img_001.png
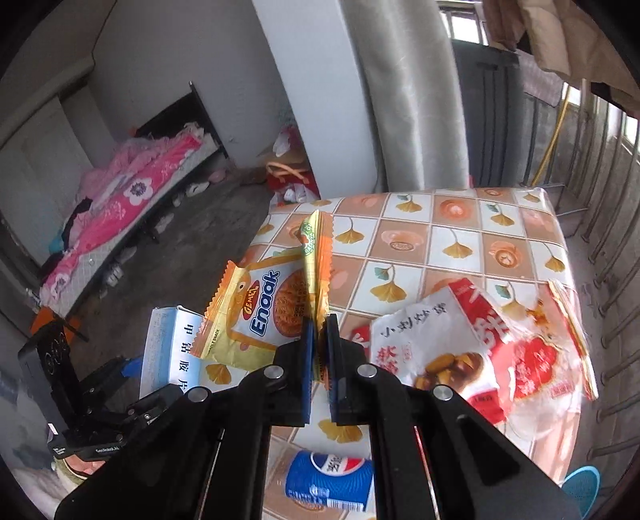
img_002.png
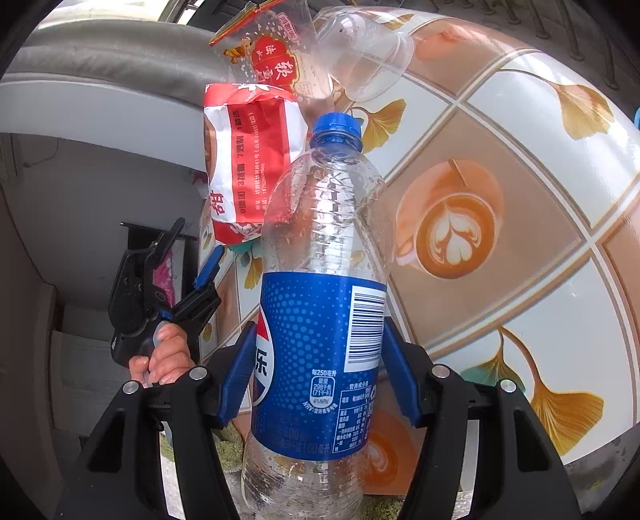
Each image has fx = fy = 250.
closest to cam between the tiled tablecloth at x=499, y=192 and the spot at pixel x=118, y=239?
tiled tablecloth at x=499, y=192

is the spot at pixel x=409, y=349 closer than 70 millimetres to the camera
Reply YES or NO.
NO

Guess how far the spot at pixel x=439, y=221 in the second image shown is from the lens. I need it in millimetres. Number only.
111

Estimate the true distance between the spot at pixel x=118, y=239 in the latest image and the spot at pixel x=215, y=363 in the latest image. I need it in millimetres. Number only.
2760

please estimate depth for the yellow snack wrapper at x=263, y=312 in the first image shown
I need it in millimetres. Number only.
141

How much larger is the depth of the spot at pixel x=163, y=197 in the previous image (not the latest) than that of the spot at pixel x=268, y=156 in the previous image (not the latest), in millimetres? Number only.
439

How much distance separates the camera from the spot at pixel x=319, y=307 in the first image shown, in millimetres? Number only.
114

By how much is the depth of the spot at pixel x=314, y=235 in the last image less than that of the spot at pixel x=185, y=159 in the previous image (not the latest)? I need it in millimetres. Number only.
1577

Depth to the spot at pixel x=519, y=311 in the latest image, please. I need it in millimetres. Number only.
72

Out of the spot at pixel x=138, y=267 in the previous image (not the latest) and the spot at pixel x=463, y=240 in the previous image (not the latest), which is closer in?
spot at pixel x=463, y=240 in the previous image (not the latest)

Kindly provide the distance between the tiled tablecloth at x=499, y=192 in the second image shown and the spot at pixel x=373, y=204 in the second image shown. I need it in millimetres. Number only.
60

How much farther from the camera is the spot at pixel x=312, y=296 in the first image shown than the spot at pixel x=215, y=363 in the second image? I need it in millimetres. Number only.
33

